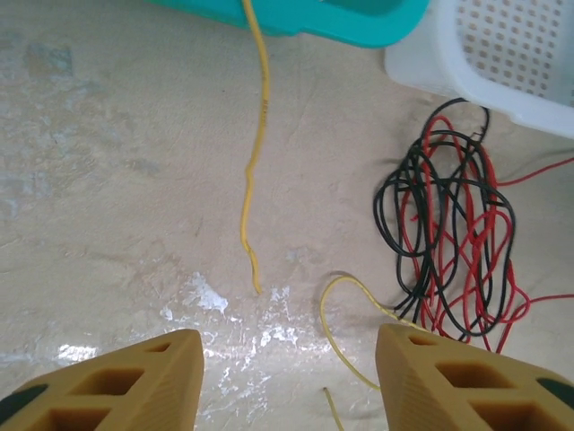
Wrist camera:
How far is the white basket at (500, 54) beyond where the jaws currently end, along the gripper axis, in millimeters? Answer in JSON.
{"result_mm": 265}

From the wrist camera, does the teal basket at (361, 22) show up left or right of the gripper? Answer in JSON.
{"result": "right"}

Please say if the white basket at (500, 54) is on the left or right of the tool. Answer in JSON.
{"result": "right"}

